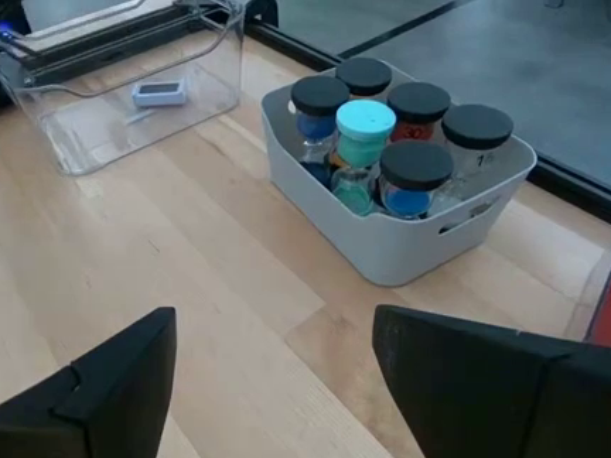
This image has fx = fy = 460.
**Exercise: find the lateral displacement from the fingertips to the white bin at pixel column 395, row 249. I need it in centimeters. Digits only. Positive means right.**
9.9

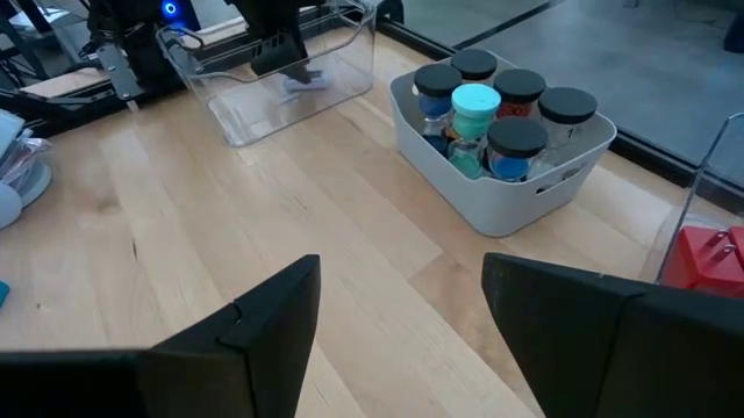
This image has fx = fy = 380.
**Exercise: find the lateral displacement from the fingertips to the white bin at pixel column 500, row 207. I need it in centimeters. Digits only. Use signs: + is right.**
9.9

